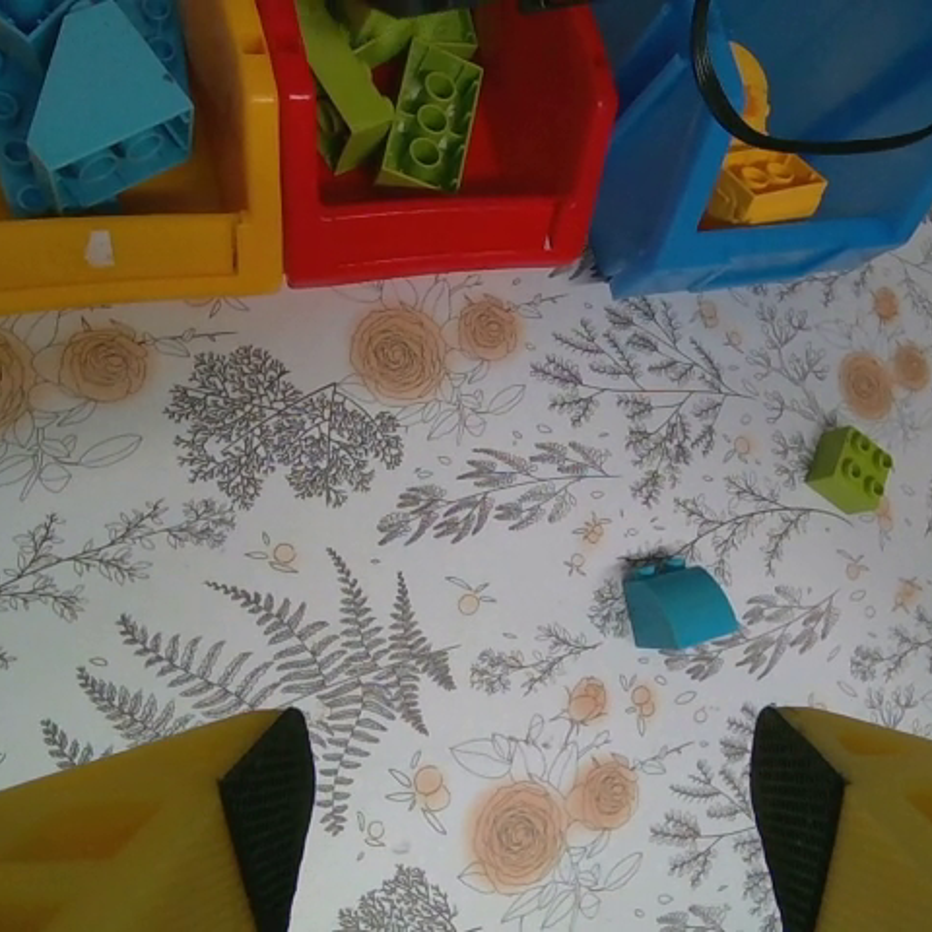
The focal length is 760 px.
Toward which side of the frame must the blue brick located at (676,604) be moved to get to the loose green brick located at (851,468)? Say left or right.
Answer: right
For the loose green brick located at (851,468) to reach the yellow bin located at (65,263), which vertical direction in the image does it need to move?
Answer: up
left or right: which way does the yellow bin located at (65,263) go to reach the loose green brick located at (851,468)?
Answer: right
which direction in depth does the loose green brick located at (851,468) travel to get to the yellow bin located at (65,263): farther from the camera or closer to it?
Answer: closer
